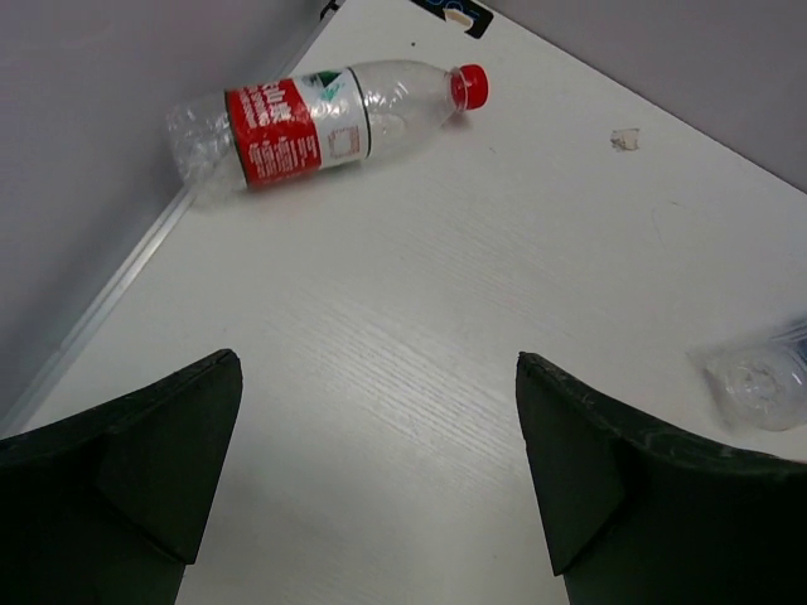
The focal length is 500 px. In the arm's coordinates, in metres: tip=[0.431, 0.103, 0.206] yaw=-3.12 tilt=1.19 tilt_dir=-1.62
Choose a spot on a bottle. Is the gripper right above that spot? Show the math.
Bottle: pixel (290, 126)
Spot straight below the gripper: (336, 414)
Gap right in the image ~ -0.040 m
Gap up in the image ~ 0.174 m
Image right, in the arm's axes = (cos(yaw), sin(yaw)) = (cos(-3.12), sin(-3.12)) = (-1.000, -0.022)
Image up, in the arm's axes = (-sin(yaw), cos(yaw)) = (0.022, -1.000)
Move = gap right * image right + gap up * image up = -0.040 * (-1.000, -0.022) + 0.174 * (0.022, -1.000) = (0.044, -0.173) m
Goal = tip + move = (0.431, 0.103) + (0.044, -0.173) = (0.475, -0.070) m
Distance to move = sqrt(0.044**2 + (-0.173)**2) = 0.179 m
Lined up (within 0.02 m)? 0.179 >= 0.02, so no
